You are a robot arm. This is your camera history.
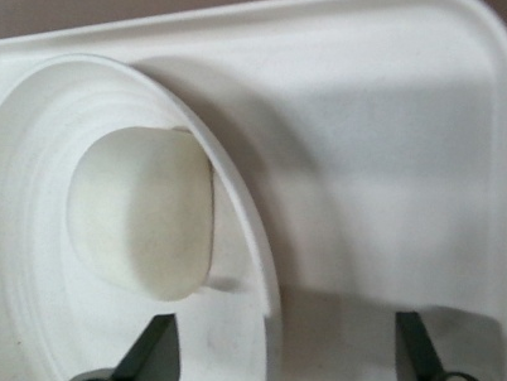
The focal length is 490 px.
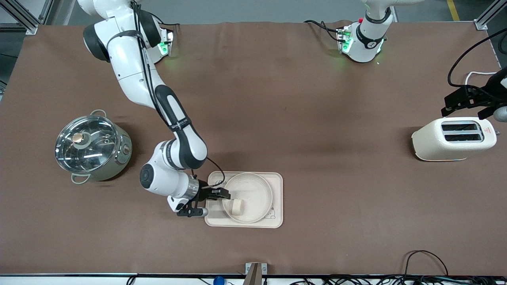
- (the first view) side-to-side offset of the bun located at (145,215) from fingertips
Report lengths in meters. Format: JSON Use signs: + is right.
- {"right_m": -0.042}
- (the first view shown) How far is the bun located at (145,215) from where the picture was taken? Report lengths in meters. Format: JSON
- {"value_m": 0.148}
